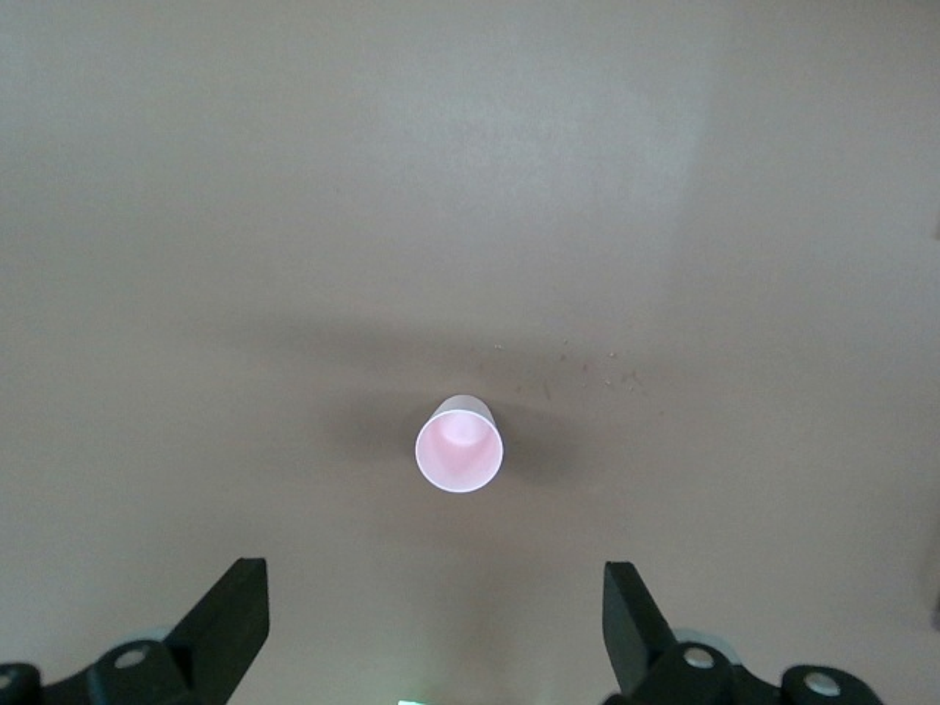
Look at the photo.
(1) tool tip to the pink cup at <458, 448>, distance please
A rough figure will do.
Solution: 39 cm
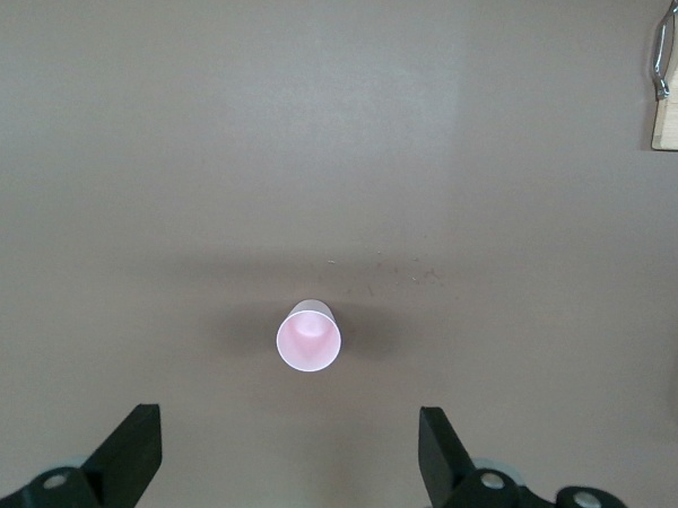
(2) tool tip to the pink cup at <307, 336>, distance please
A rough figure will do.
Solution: 42 cm
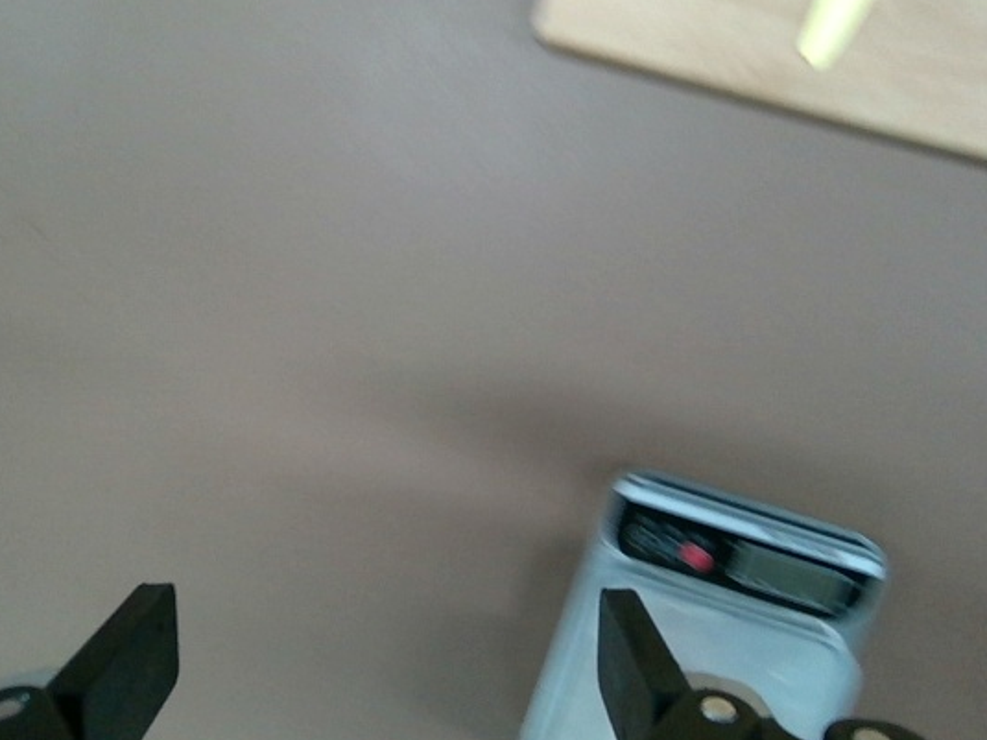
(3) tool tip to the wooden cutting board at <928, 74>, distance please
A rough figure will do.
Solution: 36 cm
